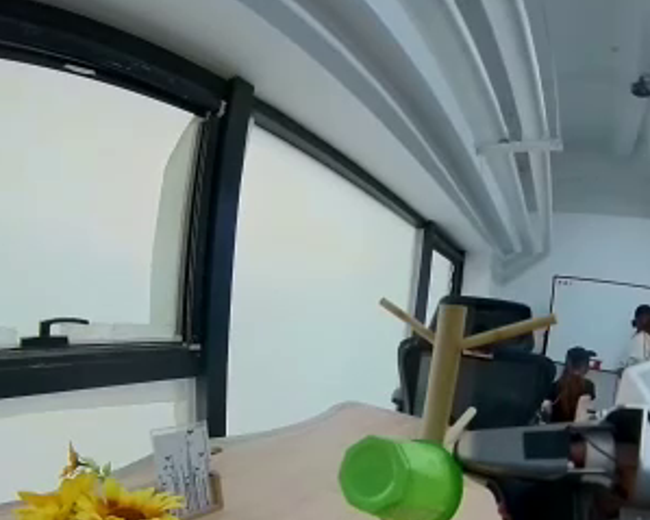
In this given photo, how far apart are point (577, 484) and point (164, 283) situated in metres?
1.018

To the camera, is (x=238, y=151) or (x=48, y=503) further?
(x=238, y=151)

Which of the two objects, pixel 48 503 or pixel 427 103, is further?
pixel 427 103

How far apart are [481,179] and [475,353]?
1.481 metres

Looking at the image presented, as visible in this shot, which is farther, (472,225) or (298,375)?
(472,225)

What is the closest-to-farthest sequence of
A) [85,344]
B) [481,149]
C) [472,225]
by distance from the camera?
[85,344], [481,149], [472,225]

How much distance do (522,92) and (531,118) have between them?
191 millimetres

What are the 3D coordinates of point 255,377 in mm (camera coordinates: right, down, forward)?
(-259, 424, 1136)

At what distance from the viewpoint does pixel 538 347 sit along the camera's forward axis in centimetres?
303.9

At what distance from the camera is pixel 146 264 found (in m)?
0.893

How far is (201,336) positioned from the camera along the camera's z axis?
924mm

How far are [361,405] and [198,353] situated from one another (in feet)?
1.974

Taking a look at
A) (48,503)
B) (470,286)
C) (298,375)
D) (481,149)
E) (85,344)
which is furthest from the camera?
(470,286)

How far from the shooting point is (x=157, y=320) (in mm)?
900

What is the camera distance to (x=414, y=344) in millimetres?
1060

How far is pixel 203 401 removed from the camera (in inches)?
35.33

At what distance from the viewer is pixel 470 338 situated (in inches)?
8.99

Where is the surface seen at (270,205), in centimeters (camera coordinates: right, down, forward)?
(-20.1, -20.7, 126.3)

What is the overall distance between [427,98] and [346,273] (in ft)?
2.874

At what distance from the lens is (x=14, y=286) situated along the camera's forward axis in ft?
2.005

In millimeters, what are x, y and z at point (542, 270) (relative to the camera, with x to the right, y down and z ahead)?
(2373, 1, 3324)

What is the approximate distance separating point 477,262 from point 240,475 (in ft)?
9.877

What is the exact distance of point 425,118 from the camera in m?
1.593
